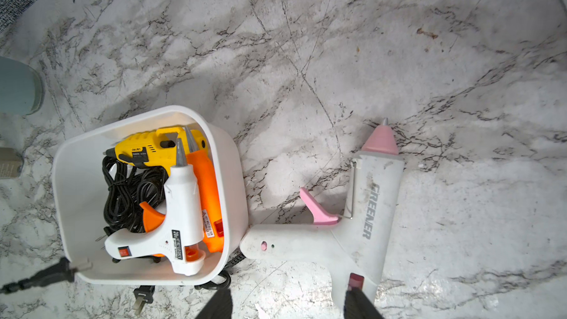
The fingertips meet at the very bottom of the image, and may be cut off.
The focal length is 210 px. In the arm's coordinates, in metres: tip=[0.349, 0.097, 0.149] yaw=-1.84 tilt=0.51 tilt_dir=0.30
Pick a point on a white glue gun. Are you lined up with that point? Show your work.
White glue gun: at (342, 242)
Where the gripper would land: (322, 237)
Gap right in the image ~ 0.018 m
Gap up in the image ~ -0.001 m
Image right, in the arm's axes = (cos(yaw), sin(yaw)) = (cos(-1.84), sin(-1.84)) = (-0.266, -0.964)
Image up, in the arm's axes = (-sin(yaw), cos(yaw)) = (0.964, -0.266)
Move = gap right * image right + gap up * image up = 0.018 * (-0.266, -0.964) + (-0.001) * (0.964, -0.266) = (-0.006, -0.017) m
Target = tip + move = (0.349, 0.097) + (-0.006, -0.017) = (0.343, 0.080) m
Length of the move = sqrt((-0.006)**2 + (-0.017)**2) = 0.018 m
Lined up (within 0.02 m)? 0.018 < 0.02, so yes
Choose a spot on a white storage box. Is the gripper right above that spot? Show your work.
White storage box: at (77, 177)
Where the gripper would land: (322, 237)
Gap right in the image ~ -0.323 m
Gap up in the image ~ 0.048 m
Image right, in the arm's axes = (cos(yaw), sin(yaw)) = (cos(-1.84), sin(-1.84)) = (-0.266, -0.964)
Image up, in the arm's axes = (-sin(yaw), cos(yaw)) = (0.964, -0.266)
Move = gap right * image right + gap up * image up = -0.323 * (-0.266, -0.964) + 0.048 * (0.964, -0.266) = (0.132, 0.299) m
Target = tip + move = (0.349, 0.097) + (0.132, 0.299) = (0.481, 0.396) m
Length of the move = sqrt(0.132**2 + 0.299**2) = 0.327 m
Lined up (within 0.02 m)? 0.327 >= 0.02, so no
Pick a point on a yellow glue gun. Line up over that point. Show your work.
Yellow glue gun: at (146, 149)
Where the gripper would land: (322, 237)
Gap right in the image ~ -0.195 m
Gap up in the image ~ 0.078 m
Image right, in the arm's axes = (cos(yaw), sin(yaw)) = (cos(-1.84), sin(-1.84)) = (-0.266, -0.964)
Image up, in the arm's axes = (-sin(yaw), cos(yaw)) = (0.964, -0.266)
Move = gap right * image right + gap up * image up = -0.195 * (-0.266, -0.964) + 0.078 * (0.964, -0.266) = (0.127, 0.167) m
Target = tip + move = (0.349, 0.097) + (0.127, 0.167) = (0.476, 0.264) m
Length of the move = sqrt(0.127**2 + 0.167**2) = 0.210 m
Lined up to begin with (within 0.02 m)? 0.210 >= 0.02, so no
